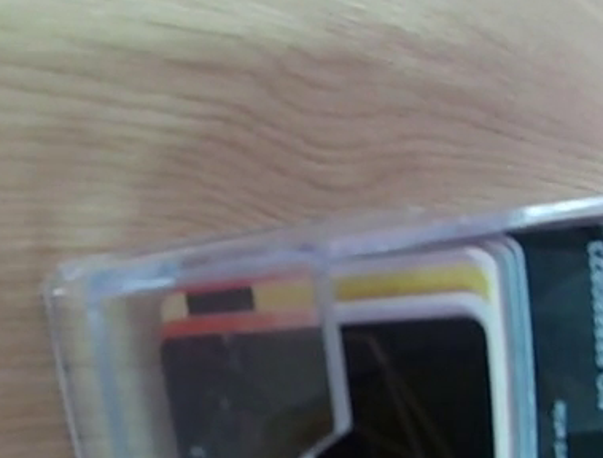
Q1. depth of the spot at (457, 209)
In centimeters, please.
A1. 18.2 cm

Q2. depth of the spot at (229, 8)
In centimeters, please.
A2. 13.4 cm

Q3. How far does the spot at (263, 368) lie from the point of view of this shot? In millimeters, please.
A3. 98 mm

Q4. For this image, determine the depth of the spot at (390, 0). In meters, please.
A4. 0.172 m

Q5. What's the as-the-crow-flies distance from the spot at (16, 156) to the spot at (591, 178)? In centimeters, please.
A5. 22.4 cm

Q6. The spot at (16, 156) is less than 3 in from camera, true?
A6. no

